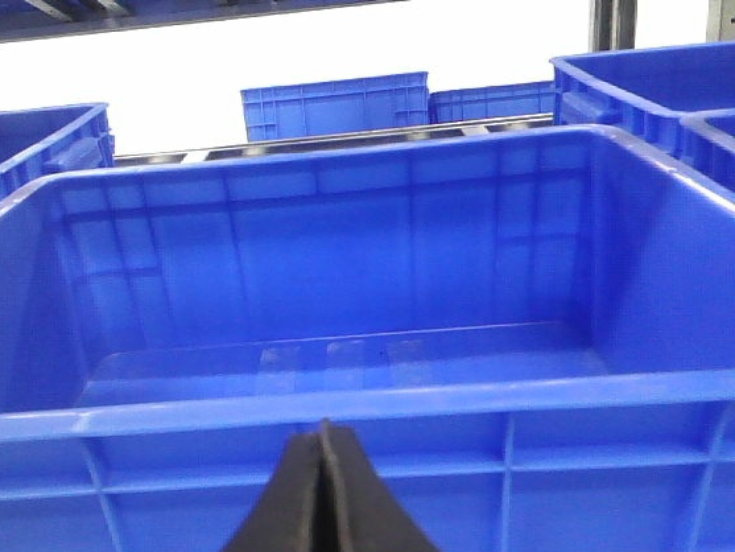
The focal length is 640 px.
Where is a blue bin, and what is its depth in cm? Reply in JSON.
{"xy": [393, 99], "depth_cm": 141.8}
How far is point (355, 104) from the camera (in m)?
1.420
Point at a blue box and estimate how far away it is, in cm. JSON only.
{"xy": [533, 98], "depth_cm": 167.5}
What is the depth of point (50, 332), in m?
0.472
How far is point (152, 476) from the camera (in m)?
0.223
